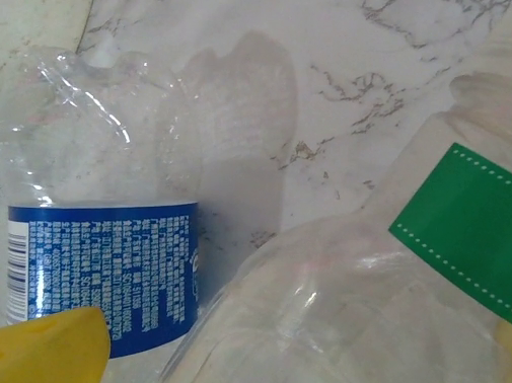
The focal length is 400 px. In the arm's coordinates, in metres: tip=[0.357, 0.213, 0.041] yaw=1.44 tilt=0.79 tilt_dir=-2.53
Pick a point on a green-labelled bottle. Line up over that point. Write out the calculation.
Green-labelled bottle: pixel (381, 316)
Spot straight below the gripper: (340, 317)
Offset right in the picture ≈ 0.011 m
Offset up in the picture ≈ 0.001 m
Picture right, in the arm's axes = (cos(yaw), sin(yaw)) = (cos(1.44), sin(1.44)) = (0.130, 0.991)
Picture up, in the arm's axes = (-sin(yaw), cos(yaw)) = (-0.991, 0.130)
Move = offset right * picture right + offset up * picture up = 0.011 * (0.130, 0.991) + 0.001 * (-0.991, 0.130) = (0.000, 0.011) m
Goal = tip + move = (0.357, 0.213) + (0.000, 0.011) = (0.357, 0.224) m
Distance to move = sqrt(0.000^2 + 0.011^2) = 0.011 m
Lined up before the move (within 0.02 m)? 0.011 < 0.02, so yes
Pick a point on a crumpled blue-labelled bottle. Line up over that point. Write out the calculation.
Crumpled blue-labelled bottle: pixel (97, 245)
Spot straight below the gripper: (340, 317)
Offset right in the picture ≈ -0.051 m
Offset up in the picture ≈ 0.020 m
Picture right, in the arm's axes = (cos(yaw), sin(yaw)) = (cos(1.44), sin(1.44)) = (0.130, 0.991)
Picture up, in the arm's axes = (-sin(yaw), cos(yaw)) = (-0.991, 0.130)
Move = offset right * picture right + offset up * picture up = -0.051 * (0.130, 0.991) + 0.020 * (-0.991, 0.130) = (-0.026, -0.048) m
Goal = tip + move = (0.357, 0.213) + (-0.026, -0.048) = (0.331, 0.165) m
Distance to move = sqrt((-0.026)^2 + (-0.048)^2) = 0.055 m
Lined up before the move (within 0.02 m)? 0.055 >= 0.02, so no
